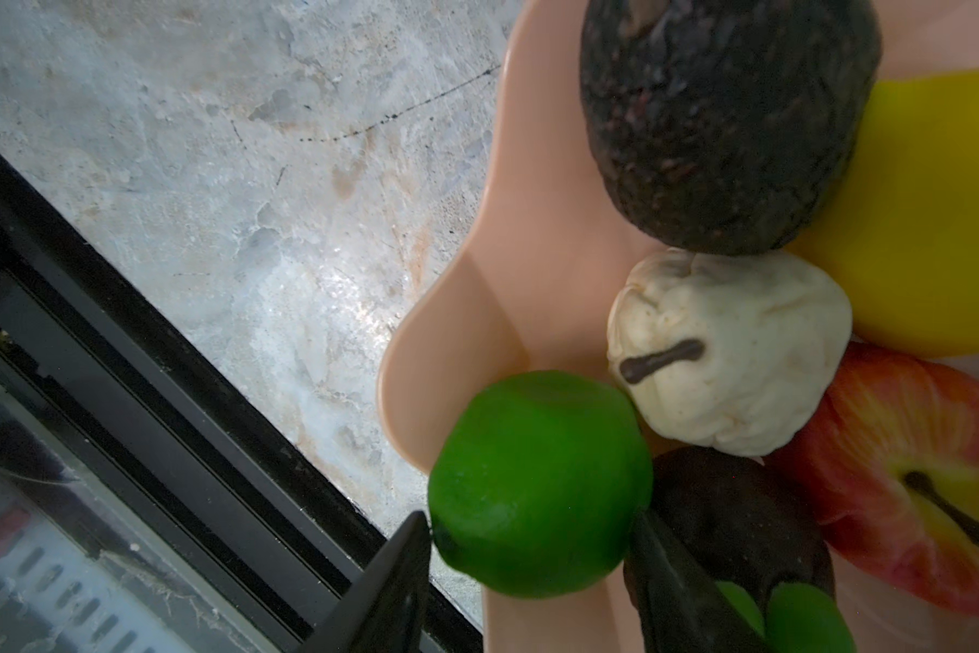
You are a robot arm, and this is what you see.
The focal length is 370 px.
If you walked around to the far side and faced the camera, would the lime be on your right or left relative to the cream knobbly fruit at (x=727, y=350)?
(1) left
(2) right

(2)

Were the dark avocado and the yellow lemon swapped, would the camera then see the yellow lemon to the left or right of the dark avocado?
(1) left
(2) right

(1)

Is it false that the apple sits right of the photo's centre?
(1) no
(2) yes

(1)

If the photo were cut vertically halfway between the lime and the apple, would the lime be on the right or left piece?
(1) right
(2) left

(2)

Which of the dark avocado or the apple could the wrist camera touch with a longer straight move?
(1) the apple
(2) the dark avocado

(1)

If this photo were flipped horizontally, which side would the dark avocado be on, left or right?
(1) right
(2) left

(2)

